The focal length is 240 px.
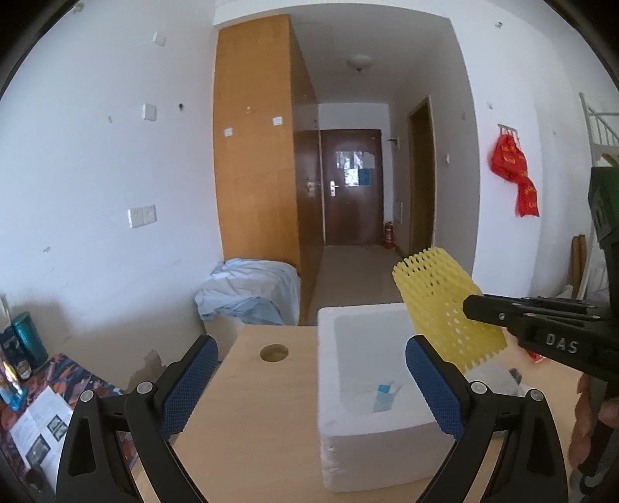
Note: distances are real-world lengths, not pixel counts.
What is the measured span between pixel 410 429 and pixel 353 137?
4.123m

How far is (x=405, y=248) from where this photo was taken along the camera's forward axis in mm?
3155

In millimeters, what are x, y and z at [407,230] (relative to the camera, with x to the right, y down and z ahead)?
(1329, -539, 3069)

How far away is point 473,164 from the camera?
1262mm

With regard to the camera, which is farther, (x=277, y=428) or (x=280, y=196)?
(x=280, y=196)

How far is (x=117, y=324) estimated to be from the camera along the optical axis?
712mm

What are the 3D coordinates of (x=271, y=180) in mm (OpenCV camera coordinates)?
(-265, -588, 1498)

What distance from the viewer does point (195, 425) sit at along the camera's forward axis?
0.275 metres

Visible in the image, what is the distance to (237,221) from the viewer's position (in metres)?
1.617

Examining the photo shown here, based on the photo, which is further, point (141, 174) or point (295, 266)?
point (295, 266)

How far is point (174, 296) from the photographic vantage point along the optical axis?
3.683 feet

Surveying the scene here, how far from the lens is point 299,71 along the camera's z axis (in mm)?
1521

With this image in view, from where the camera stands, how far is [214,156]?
4.797 ft

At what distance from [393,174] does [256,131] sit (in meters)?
2.843

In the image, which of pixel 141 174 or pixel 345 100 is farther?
pixel 345 100

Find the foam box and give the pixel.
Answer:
(348, 387)

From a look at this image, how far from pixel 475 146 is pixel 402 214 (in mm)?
2052

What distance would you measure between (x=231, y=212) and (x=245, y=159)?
15.23 inches
